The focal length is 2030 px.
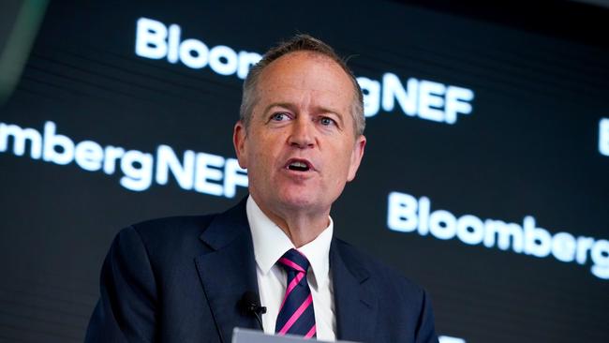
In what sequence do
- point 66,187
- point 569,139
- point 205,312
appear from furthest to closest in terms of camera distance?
1. point 569,139
2. point 66,187
3. point 205,312

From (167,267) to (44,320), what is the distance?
279cm

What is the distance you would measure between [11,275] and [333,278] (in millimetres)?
2580

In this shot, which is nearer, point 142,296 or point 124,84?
point 142,296

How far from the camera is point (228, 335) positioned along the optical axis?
14.2 feet

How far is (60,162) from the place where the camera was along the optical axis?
727 centimetres

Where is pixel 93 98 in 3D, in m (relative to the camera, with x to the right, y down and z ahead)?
(-0.78, -0.27, 7.47)

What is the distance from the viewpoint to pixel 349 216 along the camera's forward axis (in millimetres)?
7916

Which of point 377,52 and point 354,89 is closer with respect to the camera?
point 354,89

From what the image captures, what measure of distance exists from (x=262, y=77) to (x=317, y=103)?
22cm

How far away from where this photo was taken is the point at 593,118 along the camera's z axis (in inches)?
345

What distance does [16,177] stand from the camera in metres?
7.19

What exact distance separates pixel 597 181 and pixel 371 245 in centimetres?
128

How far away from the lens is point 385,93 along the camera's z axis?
8130mm

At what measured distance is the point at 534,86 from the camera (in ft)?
28.5

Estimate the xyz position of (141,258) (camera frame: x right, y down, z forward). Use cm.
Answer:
(-36, 19, 450)

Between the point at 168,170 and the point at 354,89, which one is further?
the point at 168,170

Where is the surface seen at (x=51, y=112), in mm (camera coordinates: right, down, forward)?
(-913, -212, 7326)

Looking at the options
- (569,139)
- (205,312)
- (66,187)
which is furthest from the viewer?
(569,139)

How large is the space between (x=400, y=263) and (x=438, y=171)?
0.48m

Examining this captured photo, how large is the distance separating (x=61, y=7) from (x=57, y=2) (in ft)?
0.07

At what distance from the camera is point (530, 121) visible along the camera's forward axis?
28.3 ft

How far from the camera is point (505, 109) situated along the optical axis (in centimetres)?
855
